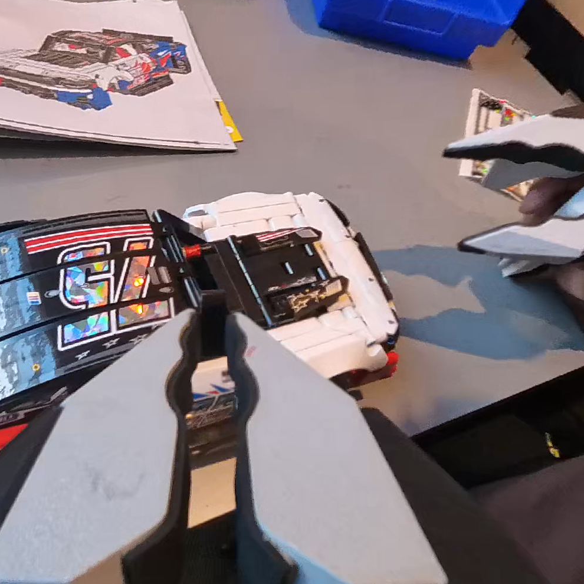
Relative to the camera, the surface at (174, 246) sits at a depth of 0.221 meters.
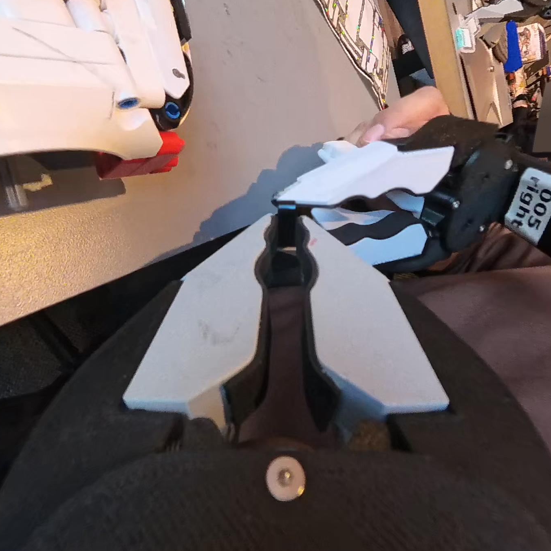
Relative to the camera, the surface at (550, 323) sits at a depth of 0.213 meters.
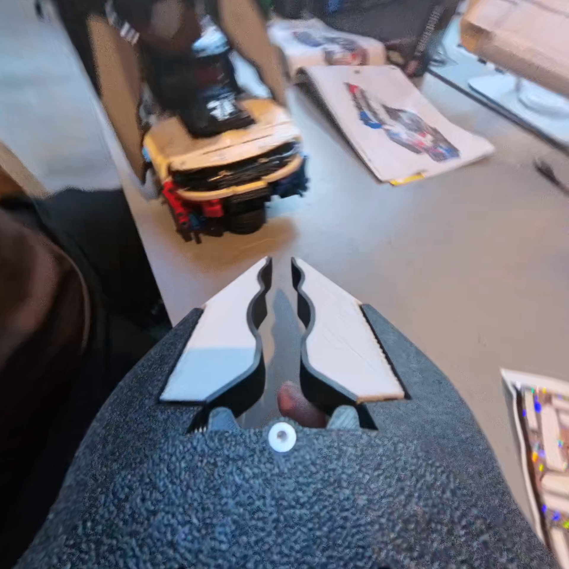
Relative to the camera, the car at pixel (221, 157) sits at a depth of 0.174 meters.
